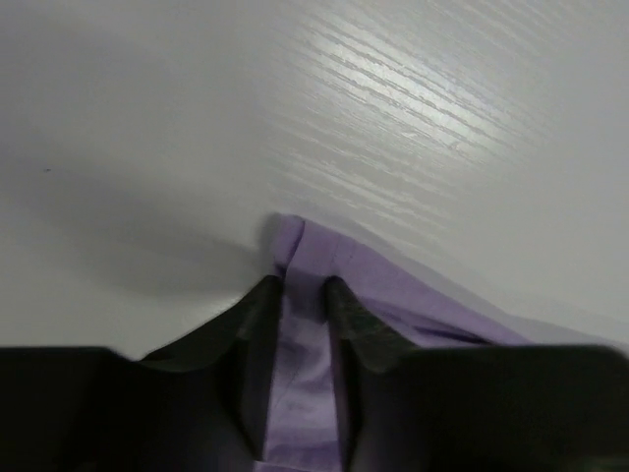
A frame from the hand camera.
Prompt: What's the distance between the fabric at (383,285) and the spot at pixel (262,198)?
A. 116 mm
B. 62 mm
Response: B

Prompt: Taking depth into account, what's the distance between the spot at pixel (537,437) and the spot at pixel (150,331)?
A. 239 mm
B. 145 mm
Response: B

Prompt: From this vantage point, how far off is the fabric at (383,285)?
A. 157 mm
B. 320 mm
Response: A

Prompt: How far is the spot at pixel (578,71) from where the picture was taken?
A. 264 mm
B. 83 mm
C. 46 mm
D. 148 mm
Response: D

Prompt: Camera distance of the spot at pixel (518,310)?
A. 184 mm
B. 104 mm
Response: A

